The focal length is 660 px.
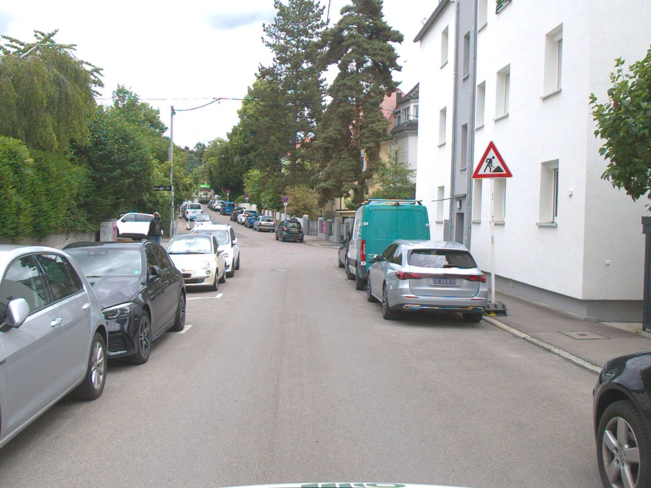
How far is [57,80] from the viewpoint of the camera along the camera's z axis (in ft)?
60.6

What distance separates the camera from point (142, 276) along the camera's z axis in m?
8.79

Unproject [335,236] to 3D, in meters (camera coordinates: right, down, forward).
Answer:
(0.77, -0.56, 48.62)

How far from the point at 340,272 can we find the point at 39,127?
11.7m

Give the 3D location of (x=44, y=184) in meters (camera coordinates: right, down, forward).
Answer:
(-7.62, -1.55, 17.74)

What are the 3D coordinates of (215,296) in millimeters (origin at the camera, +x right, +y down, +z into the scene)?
(-2742, 1247, 16347)

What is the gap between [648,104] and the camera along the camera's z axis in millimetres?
8912

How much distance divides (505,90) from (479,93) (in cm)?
195

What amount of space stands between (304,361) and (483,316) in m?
5.44

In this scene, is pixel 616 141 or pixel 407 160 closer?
pixel 616 141

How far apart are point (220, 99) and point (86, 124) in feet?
57.1

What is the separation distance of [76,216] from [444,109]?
532 inches

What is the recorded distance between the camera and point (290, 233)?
159 feet

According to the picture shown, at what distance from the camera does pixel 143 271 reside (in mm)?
9946

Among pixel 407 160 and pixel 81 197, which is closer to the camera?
pixel 81 197

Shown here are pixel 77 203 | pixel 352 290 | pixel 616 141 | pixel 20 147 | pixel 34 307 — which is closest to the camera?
pixel 34 307

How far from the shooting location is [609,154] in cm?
980

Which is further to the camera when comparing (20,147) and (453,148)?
(453,148)

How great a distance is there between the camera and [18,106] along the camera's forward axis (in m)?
17.4

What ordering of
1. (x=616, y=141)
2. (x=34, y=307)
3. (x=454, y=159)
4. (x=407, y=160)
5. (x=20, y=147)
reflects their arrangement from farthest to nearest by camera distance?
(x=407, y=160) > (x=454, y=159) > (x=20, y=147) > (x=616, y=141) > (x=34, y=307)

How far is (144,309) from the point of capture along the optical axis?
26.7ft

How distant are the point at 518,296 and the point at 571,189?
377 centimetres

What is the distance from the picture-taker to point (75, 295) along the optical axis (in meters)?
5.91
